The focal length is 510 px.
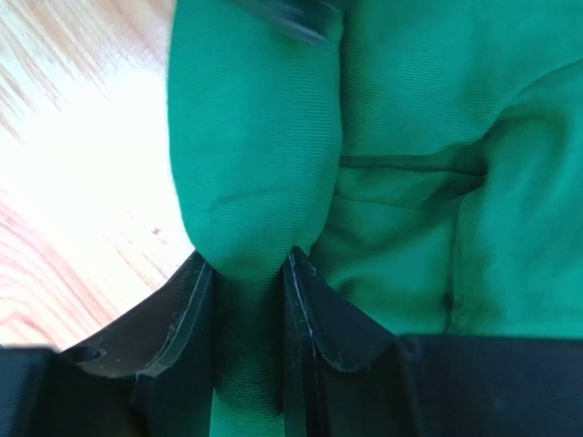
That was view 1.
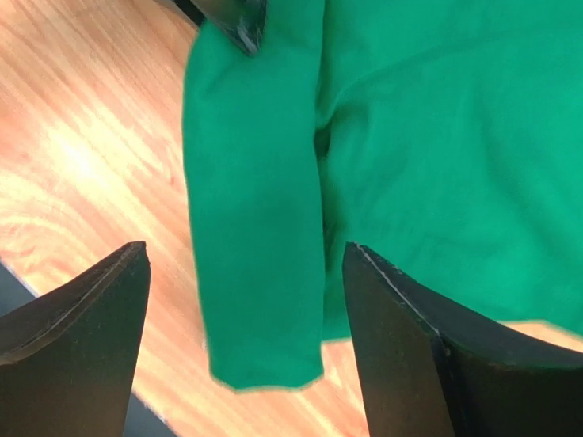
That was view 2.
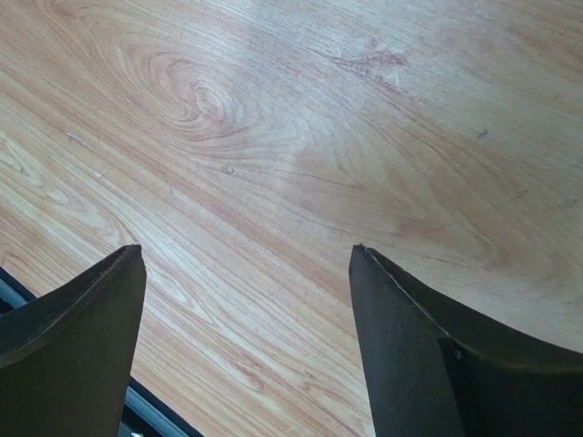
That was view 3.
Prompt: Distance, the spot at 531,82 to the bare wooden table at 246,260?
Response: Approx. 11.8 cm

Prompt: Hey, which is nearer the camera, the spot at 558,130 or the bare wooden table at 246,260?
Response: The spot at 558,130

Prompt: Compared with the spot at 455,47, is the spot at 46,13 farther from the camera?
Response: Yep

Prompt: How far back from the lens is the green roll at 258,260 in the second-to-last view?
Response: Approx. 24.0 cm

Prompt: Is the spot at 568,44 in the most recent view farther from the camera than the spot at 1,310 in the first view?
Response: Nope

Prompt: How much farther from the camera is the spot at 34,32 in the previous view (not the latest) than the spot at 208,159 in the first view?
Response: 8.8 cm

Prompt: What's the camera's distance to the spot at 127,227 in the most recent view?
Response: Approx. 23.3 cm

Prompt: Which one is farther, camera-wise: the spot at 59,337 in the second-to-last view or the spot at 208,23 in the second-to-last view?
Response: The spot at 208,23 in the second-to-last view

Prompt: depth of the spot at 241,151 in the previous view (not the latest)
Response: Approx. 23.3 cm

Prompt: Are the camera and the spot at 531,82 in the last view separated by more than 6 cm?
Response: Yep

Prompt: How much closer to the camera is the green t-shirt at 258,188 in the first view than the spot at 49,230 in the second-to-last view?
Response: 9.9 cm

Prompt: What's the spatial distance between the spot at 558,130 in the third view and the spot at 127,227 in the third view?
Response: Approx. 17.6 cm

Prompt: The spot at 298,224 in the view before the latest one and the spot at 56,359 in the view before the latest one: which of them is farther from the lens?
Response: The spot at 298,224 in the view before the latest one

